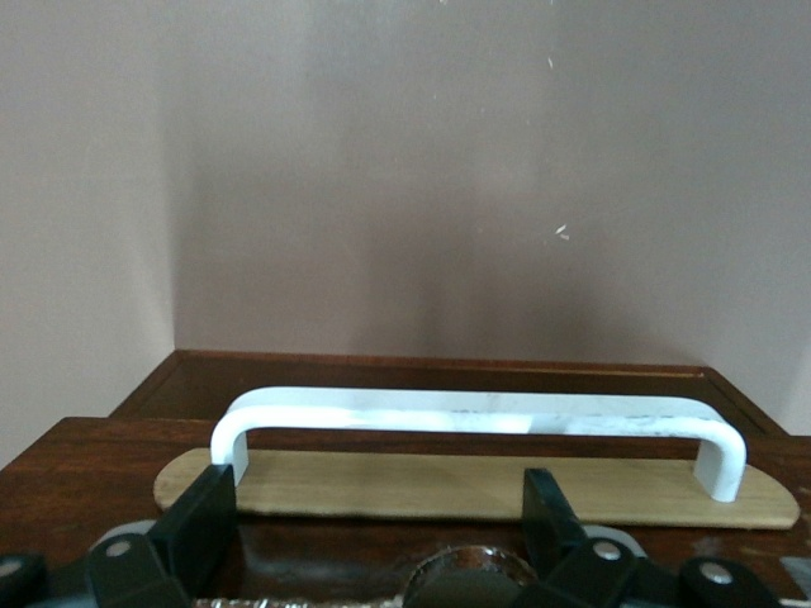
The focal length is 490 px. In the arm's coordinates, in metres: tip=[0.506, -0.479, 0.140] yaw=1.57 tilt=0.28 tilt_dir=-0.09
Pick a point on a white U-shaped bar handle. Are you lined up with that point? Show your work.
White U-shaped bar handle: at (280, 405)
Where the gripper would land: (378, 495)
Error right in the image ≈ -0.027 m
Error up in the image ≈ 0.039 m
Image right, in the arm's axes = (cos(yaw), sin(yaw)) = (cos(1.57), sin(1.57)) = (0.001, 1.000)
Image up, in the arm's axes = (-sin(yaw), cos(yaw)) = (-1.000, 0.001)
Move = error right × image right + error up × image up = -0.027 × (0.001, 1.000) + 0.039 × (-1.000, 0.001) = (-0.039, -0.027) m
New position = tip + move = (0.506, -0.479) + (-0.039, -0.027) = (0.467, -0.506) m
Length of the move = √((-0.039)² + (-0.027)²) = 0.047 m
Lined up (within 0.02 m)? 0.047 ≥ 0.02, so no
